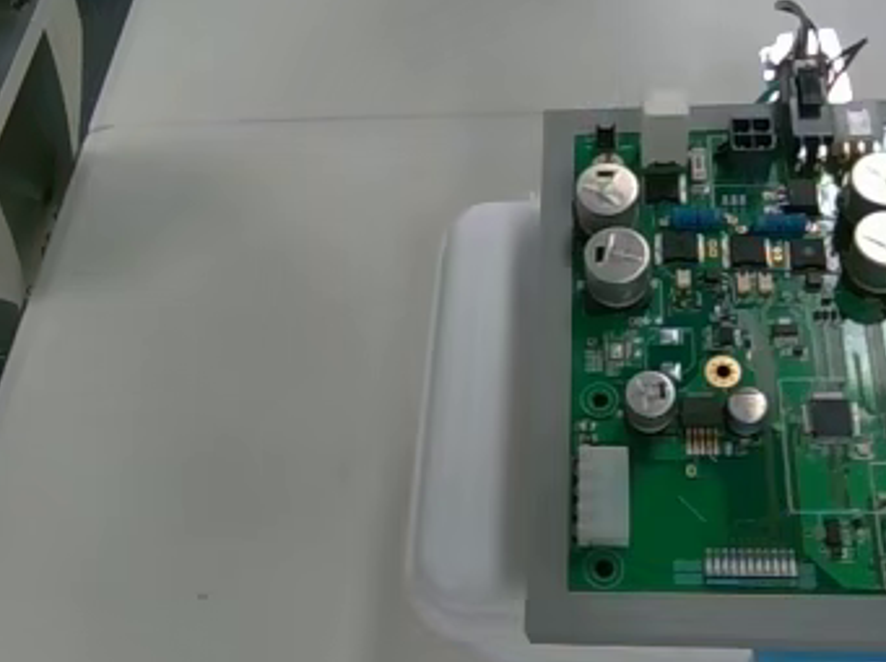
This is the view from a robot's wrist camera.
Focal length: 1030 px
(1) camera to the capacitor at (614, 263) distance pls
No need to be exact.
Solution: 27 cm
